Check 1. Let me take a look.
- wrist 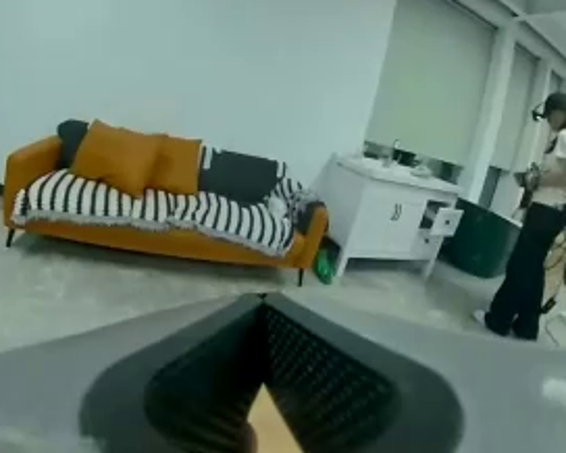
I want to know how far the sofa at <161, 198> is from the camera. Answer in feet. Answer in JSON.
{"value_ft": 4.8}
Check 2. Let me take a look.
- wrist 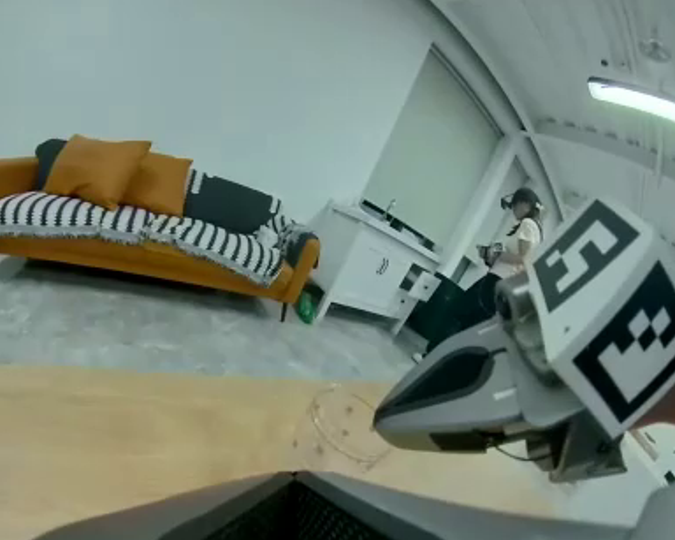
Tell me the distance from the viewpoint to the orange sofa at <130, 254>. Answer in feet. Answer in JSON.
{"value_ft": 2.8}
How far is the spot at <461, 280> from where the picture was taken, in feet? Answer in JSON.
{"value_ft": 10.8}
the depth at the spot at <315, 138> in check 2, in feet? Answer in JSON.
{"value_ft": 5.2}
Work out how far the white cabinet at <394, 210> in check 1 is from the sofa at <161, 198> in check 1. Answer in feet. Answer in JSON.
{"value_ft": 4.4}
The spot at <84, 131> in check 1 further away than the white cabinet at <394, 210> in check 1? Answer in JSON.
{"value": false}
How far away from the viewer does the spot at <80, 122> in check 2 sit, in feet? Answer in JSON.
{"value_ft": 3.0}
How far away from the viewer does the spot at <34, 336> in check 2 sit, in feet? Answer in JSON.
{"value_ft": 1.6}
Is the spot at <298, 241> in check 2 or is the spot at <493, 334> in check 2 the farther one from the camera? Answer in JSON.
{"value": "spot at <298, 241> in check 2"}
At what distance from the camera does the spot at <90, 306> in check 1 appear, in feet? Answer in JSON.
{"value_ft": 3.7}
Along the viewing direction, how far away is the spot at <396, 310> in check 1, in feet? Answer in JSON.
{"value_ft": 5.8}
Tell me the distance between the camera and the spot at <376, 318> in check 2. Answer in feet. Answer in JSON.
{"value_ft": 7.3}
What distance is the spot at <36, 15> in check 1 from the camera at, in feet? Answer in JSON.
{"value_ft": 3.7}
